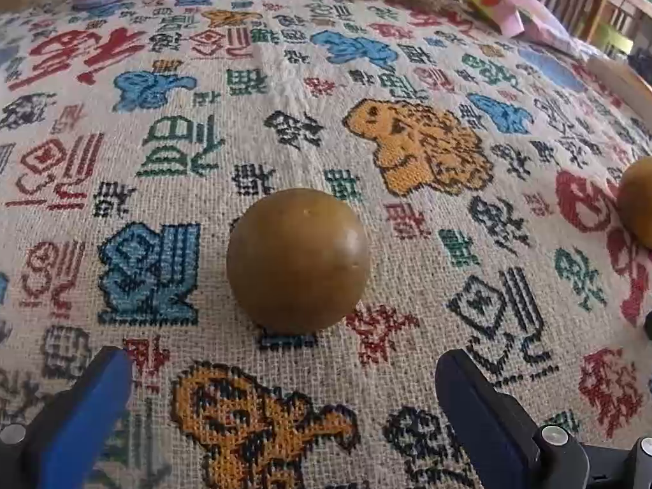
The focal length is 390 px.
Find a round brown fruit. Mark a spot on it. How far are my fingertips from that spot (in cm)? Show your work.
Where the fingertips would meet: pixel (280, 343), depth: about 13.1 cm
Round brown fruit: pixel (296, 258), depth: about 11.4 cm
Forward = object depth - fingertip depth = 11.4 - 13.1 = -1.7 cm
Right of the fingertips: about 0.5 cm
Down from the fingertips: about -3.0 cm
Straight-line distance = sqrt(forward^2 + right^2 + down^2) = sqrt((-1.7)^2 + 0.5^2 + (-3.0)^2) = 3.5 cm
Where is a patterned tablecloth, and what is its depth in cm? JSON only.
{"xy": [222, 125], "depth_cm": 21.7}
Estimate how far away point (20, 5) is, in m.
1.80
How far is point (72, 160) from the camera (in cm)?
19.3
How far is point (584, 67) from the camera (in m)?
0.41
